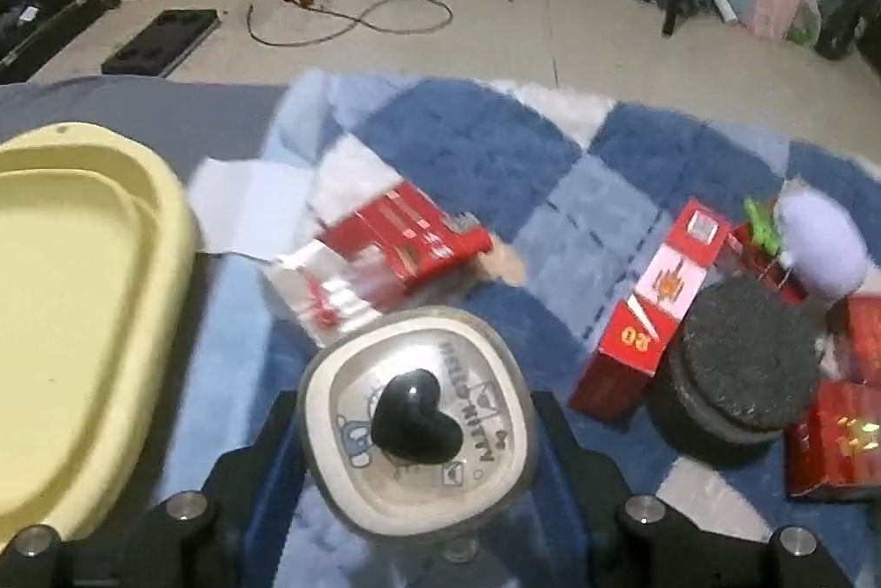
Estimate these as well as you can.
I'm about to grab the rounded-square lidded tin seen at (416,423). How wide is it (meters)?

0.046 meters

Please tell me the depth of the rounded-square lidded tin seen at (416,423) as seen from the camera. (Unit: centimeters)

9.9 centimeters

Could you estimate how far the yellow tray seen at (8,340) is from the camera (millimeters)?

245 millimeters

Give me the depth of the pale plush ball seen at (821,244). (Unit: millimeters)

211 millimeters

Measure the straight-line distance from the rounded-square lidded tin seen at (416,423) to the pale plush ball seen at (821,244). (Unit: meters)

0.236 meters

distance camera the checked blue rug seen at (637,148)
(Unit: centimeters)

31.1 centimeters

